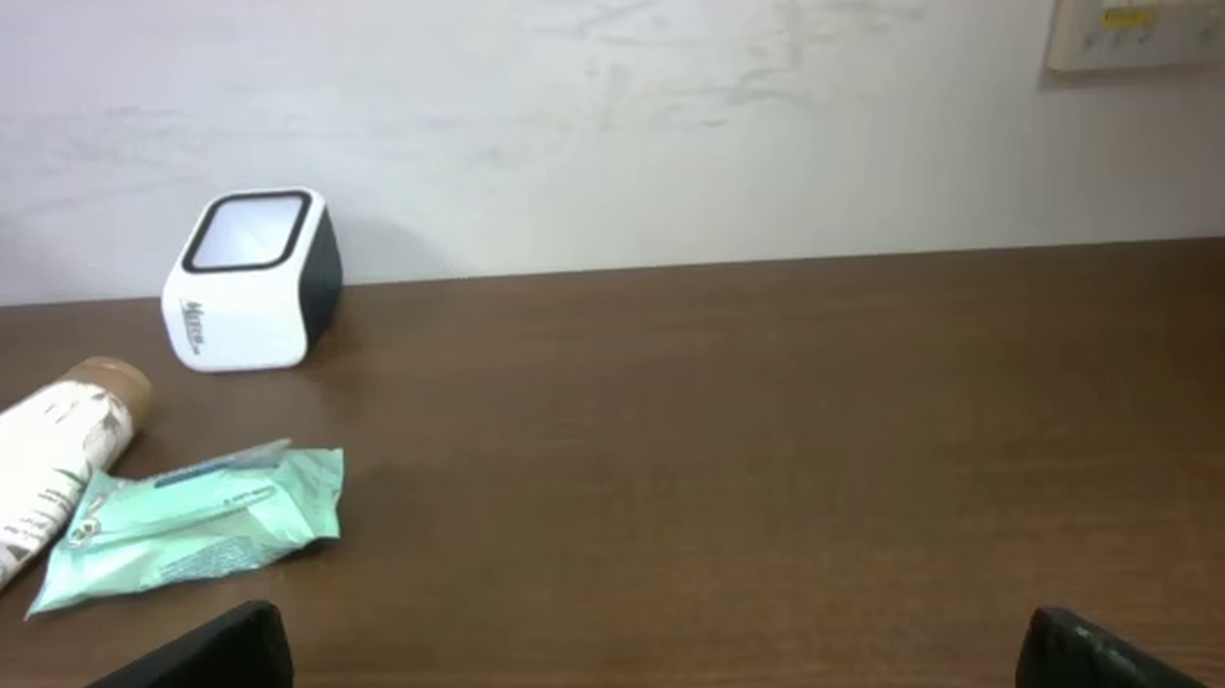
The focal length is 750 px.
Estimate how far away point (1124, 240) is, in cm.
64.4
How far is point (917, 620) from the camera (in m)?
0.302
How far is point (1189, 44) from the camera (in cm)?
56.3
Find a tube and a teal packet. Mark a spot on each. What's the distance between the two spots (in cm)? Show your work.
Tube: at (3, 479), depth ≈ 34.6 cm
Teal packet: at (199, 523), depth ≈ 32.6 cm
Difference in the image plane ≈ 10.5 cm
Depth difference = 34.6 − 32.6 = 2.0 cm
Straight-line distance = √(difference in the image plane² + depth difference²) = √(10.5² + 2.0²) = 10.7 cm
